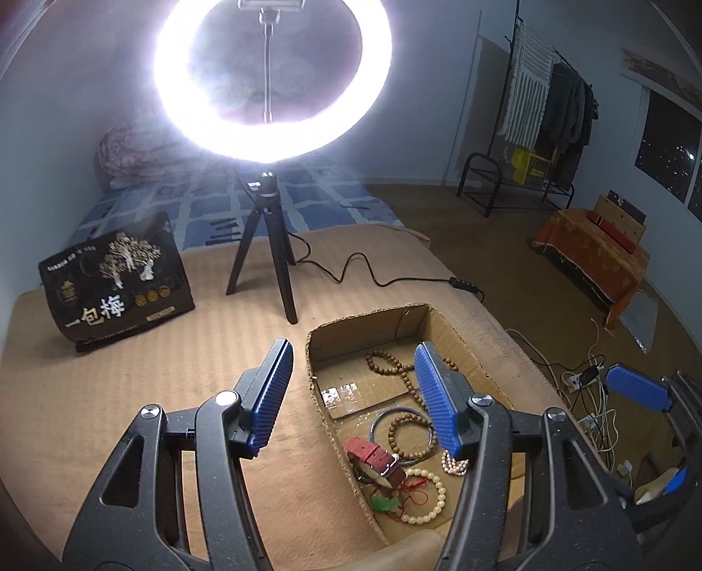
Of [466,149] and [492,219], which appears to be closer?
[492,219]

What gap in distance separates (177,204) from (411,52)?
165.4 cm

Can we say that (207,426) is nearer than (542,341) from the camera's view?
Yes

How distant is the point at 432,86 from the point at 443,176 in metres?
0.763

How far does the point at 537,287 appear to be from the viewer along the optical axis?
1.107 meters

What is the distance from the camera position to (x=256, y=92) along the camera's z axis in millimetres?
231

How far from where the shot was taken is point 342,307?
41.1cm

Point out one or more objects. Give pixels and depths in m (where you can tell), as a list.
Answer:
- power strip [575,382]
- black printed bag [114,281]
- shallow cardboard box [453,336]: 0.308 m
- red watch strap [373,457]: 0.190 m
- black tripod [278,252]: 0.348 m

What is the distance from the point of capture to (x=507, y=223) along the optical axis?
164.4 cm

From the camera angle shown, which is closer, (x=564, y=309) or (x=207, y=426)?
(x=207, y=426)

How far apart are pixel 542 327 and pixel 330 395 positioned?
1.012 meters

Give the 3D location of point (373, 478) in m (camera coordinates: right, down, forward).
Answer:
(0.022, 0.198, 0.211)

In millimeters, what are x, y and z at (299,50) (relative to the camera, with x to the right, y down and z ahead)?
(-55, -239, 207)

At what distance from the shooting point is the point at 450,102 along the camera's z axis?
5.241 feet

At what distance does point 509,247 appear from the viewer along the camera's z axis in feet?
4.516

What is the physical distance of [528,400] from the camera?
0.981ft

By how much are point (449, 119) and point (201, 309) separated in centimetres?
204.7

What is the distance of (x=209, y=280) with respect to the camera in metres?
0.417
